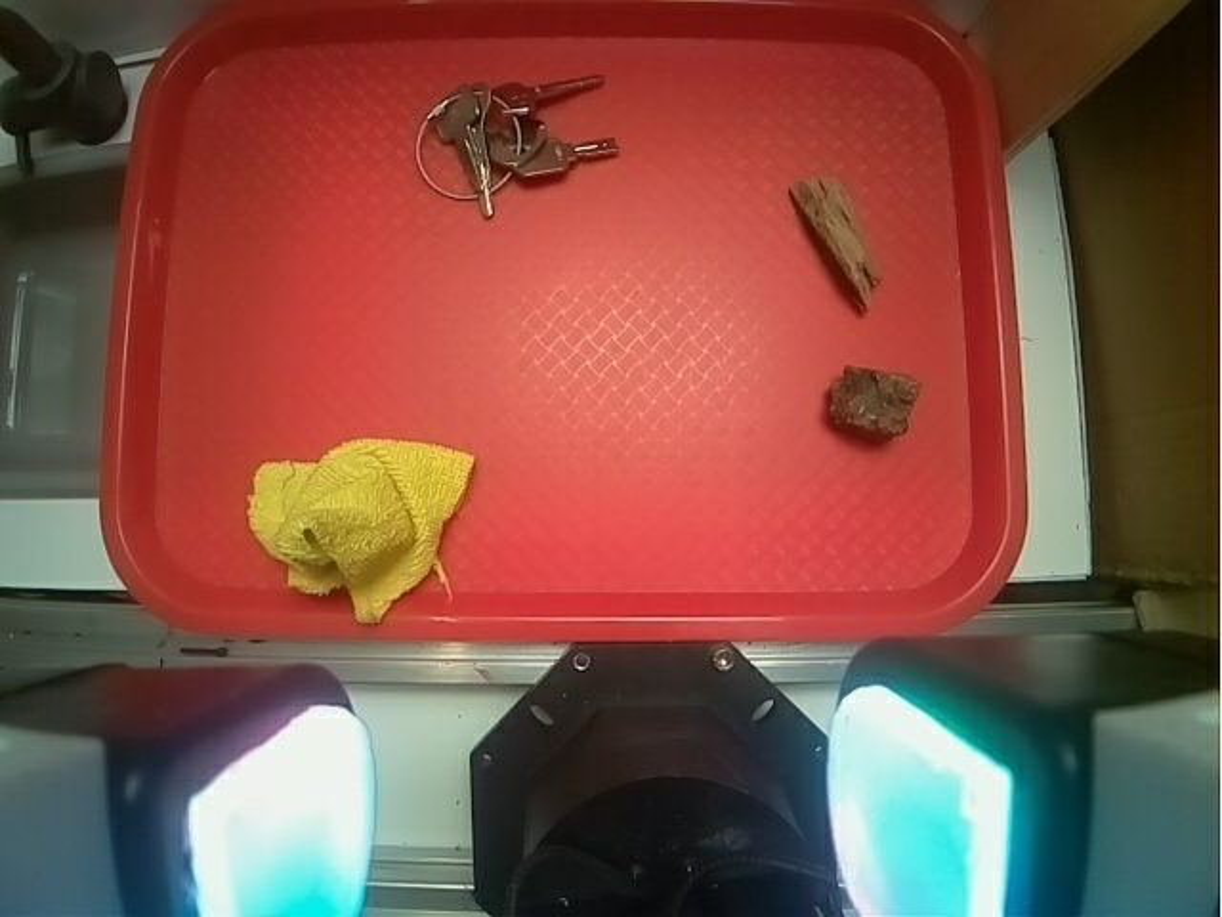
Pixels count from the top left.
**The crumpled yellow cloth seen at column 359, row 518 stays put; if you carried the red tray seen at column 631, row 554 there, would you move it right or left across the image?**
left

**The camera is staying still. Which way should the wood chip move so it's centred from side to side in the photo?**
left

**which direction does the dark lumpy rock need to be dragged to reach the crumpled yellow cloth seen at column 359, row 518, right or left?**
left

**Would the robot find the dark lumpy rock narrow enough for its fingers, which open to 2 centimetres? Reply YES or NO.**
NO

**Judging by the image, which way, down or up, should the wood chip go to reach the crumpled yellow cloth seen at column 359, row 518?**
down

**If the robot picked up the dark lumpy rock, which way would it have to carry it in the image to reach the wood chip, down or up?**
up

